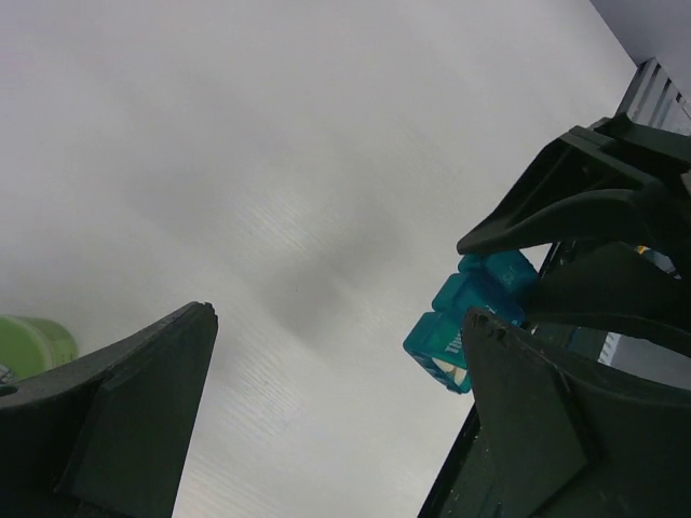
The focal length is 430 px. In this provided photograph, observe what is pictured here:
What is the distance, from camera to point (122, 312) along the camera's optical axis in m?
0.280

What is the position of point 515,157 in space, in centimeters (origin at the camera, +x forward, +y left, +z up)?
(46.9, -18.8, 11.6)

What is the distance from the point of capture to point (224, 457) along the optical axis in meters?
0.295

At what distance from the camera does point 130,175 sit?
294mm

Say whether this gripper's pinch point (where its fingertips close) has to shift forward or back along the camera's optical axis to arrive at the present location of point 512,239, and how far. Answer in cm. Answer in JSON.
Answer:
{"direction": "forward", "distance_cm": 5.7}

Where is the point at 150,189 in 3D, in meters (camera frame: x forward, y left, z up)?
(0.299, 0.139, 0.051)

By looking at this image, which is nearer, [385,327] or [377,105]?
[385,327]

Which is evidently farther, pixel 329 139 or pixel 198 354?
pixel 329 139

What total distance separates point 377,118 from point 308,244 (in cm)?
14.2

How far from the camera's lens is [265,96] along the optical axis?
347mm

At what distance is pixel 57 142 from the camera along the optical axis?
0.277m

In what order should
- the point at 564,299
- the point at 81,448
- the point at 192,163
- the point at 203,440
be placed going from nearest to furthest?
the point at 81,448, the point at 564,299, the point at 203,440, the point at 192,163

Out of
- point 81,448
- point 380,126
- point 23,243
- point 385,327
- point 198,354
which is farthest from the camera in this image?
point 380,126

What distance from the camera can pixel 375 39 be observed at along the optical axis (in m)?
0.406

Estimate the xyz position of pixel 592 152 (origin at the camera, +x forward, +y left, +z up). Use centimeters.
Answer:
(17.5, -10.2, 4.5)

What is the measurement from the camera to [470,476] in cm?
38.2

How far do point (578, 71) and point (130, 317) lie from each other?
0.590m

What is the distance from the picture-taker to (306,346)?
33.2 centimetres

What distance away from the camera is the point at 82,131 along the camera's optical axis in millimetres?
285

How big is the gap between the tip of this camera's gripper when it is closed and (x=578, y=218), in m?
0.105

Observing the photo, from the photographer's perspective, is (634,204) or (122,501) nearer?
(122,501)

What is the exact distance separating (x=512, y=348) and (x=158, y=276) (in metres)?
0.255

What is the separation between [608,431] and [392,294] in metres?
0.306

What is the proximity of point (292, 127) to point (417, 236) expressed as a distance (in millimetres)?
148

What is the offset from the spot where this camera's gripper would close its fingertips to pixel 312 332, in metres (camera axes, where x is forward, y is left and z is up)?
(0.187, 0.024, -0.038)

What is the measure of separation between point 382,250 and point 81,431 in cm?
31.4

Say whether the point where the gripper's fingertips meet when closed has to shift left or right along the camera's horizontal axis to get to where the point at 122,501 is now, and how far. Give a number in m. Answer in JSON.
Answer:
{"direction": "left", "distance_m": 0.044}
